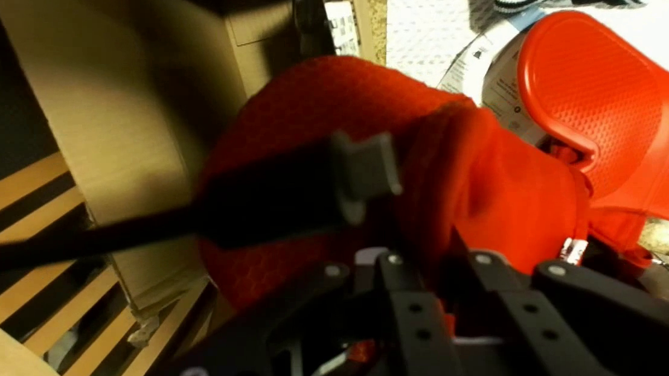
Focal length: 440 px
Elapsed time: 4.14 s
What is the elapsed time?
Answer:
The elapsed time is 4.14 s.
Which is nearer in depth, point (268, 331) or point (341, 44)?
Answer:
point (268, 331)
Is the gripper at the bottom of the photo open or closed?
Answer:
Mostly closed
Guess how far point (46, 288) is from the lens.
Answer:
601 mm
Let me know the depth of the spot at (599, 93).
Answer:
405 mm
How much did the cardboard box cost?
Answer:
The photo can't show what the cardboard box cost.
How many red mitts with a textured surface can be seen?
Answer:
Two
